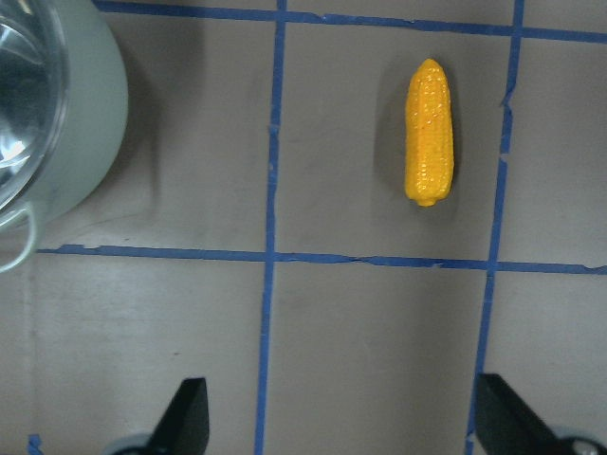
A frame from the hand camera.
What gripper opening do I need for the corn? Roughly is fine.
4 cm
Determine the length of the corn. Roughly is fine.
14 cm
